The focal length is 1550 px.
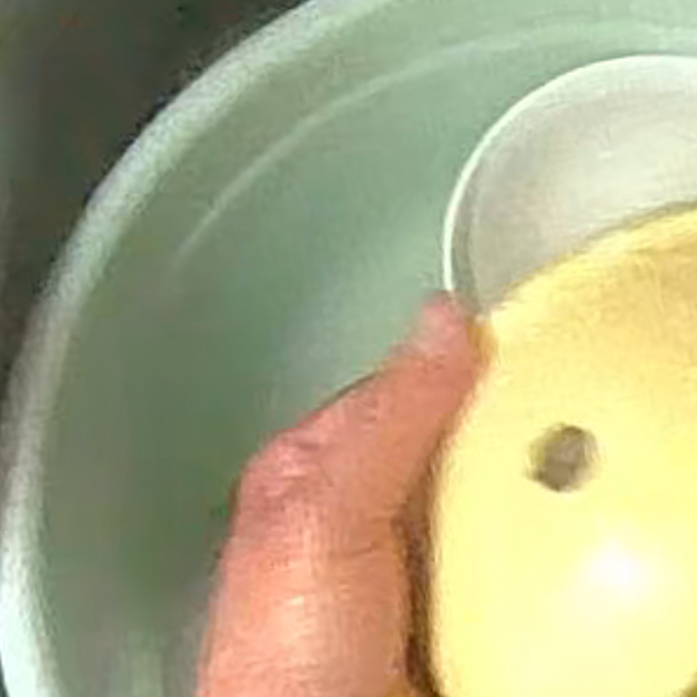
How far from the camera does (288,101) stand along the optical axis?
0.537 metres

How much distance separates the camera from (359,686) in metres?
0.346

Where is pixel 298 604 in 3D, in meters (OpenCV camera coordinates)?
(-0.010, 0.054, 0.340)

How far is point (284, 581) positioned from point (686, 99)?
29.7 centimetres

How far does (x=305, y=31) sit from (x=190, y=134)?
5.3cm

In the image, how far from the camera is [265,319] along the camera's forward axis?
579mm

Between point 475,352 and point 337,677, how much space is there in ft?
0.251

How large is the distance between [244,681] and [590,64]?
0.301m

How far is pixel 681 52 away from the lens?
1.816 feet

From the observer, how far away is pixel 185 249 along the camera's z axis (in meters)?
0.548

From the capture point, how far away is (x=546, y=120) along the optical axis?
0.565m

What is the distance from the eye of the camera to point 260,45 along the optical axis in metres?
0.521

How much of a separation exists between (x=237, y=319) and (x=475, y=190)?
10.0 cm

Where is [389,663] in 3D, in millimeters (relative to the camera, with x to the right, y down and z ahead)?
(9, 69, 352)

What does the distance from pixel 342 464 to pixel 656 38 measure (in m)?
0.271

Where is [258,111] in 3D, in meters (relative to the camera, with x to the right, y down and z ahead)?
(-0.031, -0.082, 0.533)

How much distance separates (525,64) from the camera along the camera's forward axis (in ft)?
1.827

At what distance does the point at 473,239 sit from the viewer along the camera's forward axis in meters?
0.571
